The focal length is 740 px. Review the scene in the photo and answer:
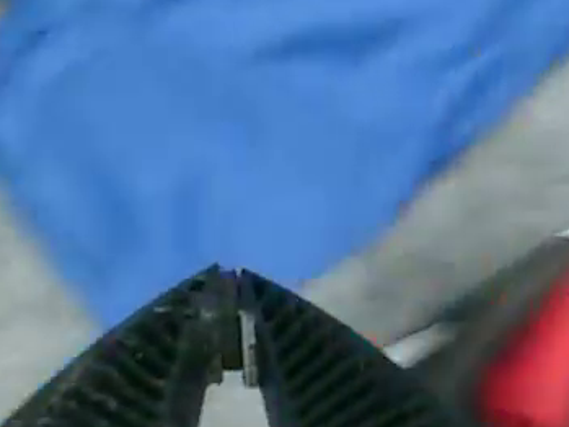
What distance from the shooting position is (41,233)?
0.245 meters

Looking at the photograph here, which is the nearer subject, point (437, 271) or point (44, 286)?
point (44, 286)

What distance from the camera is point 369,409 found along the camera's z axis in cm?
9.9

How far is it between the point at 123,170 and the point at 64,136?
22 mm

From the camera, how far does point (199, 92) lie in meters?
0.244

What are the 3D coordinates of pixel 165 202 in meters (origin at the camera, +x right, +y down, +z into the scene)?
(-0.041, -0.004, 0.252)

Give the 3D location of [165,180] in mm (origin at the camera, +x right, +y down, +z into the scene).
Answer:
(-40, -11, 250)

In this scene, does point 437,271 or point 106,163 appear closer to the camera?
point 106,163

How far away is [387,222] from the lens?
0.276 m

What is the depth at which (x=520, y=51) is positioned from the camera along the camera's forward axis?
270 millimetres

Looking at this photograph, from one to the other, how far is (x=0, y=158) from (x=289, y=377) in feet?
0.529

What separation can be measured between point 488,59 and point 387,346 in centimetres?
11.6

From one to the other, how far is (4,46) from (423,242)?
0.530 ft

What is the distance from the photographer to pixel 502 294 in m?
0.262

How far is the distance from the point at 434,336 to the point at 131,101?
137 mm

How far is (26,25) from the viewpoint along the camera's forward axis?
225 millimetres

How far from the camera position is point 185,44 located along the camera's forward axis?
23.9 centimetres

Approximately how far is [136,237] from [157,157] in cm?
2.9

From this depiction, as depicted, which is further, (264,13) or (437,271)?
(437,271)

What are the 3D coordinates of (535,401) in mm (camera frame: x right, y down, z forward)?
(72, 54, 216)

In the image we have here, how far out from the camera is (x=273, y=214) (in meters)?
0.263
